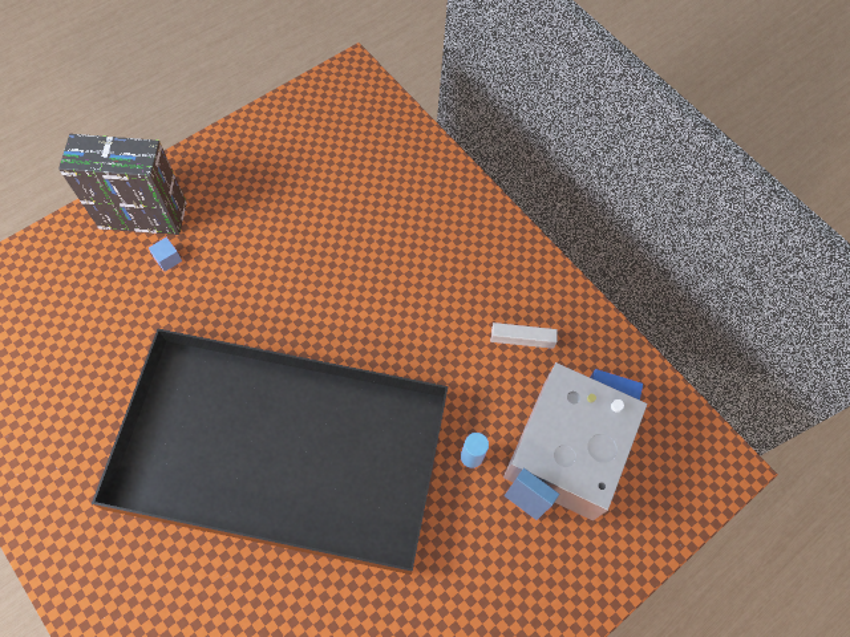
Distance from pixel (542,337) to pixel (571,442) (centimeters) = 16.8
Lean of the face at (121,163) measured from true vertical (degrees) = 90
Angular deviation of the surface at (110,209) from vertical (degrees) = 0
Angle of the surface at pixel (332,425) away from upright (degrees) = 90
